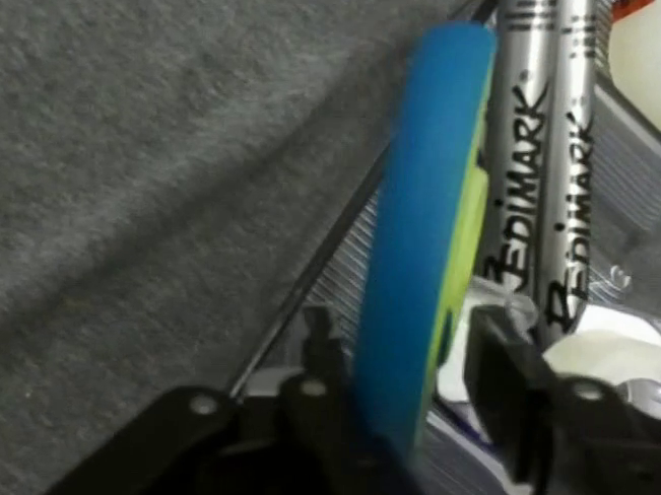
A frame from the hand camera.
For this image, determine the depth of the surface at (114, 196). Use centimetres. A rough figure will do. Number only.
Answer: 20
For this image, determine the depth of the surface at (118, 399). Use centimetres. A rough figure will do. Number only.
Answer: 20
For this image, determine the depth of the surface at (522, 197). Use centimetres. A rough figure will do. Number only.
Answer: 20
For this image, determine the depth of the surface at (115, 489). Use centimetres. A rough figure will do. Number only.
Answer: 10
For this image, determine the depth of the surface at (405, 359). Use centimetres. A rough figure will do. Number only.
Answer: 13
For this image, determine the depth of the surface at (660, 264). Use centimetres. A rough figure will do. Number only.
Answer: 28
